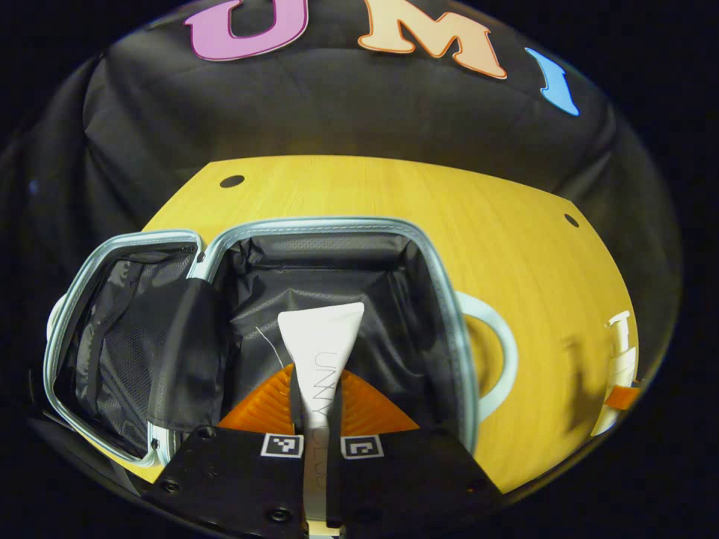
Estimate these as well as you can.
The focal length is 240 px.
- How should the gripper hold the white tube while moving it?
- It should hold it firmly enough not to drop it, but gently enough not to squeeze out anything inside.
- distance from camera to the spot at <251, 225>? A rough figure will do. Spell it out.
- twenty-three centimetres
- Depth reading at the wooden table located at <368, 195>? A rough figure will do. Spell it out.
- forty-one centimetres
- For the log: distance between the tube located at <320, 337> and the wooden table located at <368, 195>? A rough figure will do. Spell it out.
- thirty-five centimetres
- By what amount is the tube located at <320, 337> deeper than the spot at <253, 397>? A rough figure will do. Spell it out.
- four centimetres
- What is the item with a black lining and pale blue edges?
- It is an open case with a zip around its edge.
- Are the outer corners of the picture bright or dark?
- The outer corners are very dark, almost black.
